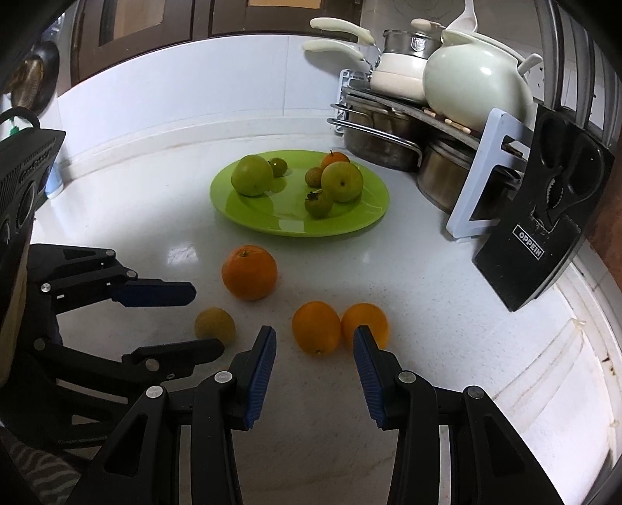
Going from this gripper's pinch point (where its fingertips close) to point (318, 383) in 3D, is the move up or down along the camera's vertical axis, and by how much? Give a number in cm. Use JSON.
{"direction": "down", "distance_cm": 3.8}

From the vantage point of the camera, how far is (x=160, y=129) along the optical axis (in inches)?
15.23

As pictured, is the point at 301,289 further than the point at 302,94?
No

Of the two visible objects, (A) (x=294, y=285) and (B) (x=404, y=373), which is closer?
(B) (x=404, y=373)

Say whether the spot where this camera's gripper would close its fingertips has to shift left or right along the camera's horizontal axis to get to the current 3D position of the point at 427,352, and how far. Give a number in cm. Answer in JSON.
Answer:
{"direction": "right", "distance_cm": 8.4}

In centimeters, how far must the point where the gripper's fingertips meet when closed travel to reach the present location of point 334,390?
4.4

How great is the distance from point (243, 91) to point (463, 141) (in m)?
0.44

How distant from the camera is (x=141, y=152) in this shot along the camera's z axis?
0.40 meters

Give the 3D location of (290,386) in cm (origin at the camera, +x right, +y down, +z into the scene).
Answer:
(-1.5, 7.5, 13.7)

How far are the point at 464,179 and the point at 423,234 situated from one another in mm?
106

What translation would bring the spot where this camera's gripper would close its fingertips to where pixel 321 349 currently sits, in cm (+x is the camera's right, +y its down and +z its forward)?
(0.3, 1.3, 1.0)

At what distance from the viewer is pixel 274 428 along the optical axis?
117 millimetres

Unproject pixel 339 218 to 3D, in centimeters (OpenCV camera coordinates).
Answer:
(2.6, -5.0, 24.3)

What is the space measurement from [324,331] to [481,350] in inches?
5.58

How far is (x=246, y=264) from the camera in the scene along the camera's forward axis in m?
0.16

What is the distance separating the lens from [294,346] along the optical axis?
15.7 cm

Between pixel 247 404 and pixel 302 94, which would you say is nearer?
pixel 247 404

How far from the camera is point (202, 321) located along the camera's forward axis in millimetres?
140

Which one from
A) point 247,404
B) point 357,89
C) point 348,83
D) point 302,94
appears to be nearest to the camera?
point 247,404

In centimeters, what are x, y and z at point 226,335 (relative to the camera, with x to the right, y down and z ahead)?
(-5.6, 4.3, 14.0)

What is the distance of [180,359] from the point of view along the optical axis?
0.332ft

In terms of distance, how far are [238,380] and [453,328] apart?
0.576 feet

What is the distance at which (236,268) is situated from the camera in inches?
6.28

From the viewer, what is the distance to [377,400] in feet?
0.24

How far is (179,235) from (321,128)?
427mm

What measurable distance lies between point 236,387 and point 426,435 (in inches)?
2.50

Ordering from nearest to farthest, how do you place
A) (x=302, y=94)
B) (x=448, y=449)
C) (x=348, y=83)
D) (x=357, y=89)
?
(x=448, y=449) < (x=357, y=89) < (x=348, y=83) < (x=302, y=94)
